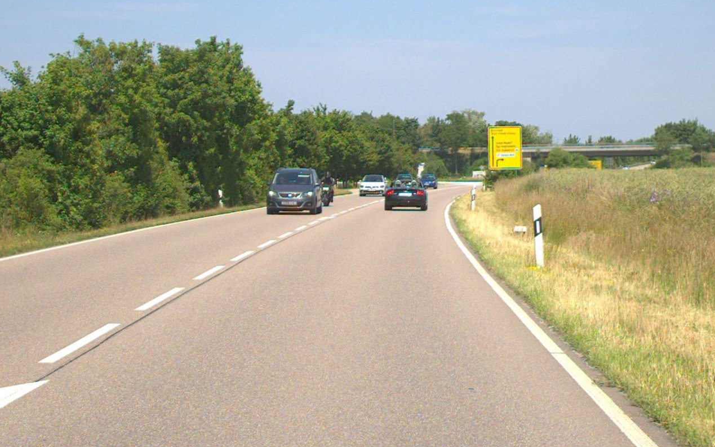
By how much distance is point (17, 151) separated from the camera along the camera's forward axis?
175ft

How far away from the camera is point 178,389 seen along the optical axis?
44.2 ft

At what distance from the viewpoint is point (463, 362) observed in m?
15.6

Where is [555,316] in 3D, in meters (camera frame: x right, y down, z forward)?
(2.08, 0.97, 20.26)

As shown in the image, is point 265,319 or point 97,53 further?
point 97,53

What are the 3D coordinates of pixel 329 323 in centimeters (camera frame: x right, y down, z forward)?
(-28, 98, 1908)

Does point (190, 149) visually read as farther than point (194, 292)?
Yes

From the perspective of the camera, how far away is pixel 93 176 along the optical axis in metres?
53.8

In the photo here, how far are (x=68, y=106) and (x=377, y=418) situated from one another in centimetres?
4213

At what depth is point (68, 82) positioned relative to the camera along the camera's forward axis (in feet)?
175

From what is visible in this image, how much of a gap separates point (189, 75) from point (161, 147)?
1395 cm

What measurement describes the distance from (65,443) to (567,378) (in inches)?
192

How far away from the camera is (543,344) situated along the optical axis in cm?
1723

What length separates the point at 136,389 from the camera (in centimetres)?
1346

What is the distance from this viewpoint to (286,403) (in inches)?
500

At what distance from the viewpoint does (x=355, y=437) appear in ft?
36.4

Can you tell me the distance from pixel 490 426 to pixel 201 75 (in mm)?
67438

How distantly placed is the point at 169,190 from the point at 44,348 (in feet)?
162

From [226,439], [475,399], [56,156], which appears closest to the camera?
[226,439]

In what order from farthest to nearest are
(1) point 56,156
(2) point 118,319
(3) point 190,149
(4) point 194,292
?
(3) point 190,149 > (1) point 56,156 > (4) point 194,292 > (2) point 118,319

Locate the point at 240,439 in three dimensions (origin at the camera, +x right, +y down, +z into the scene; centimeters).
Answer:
(-66, 121, 1096)

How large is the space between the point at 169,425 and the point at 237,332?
660 cm
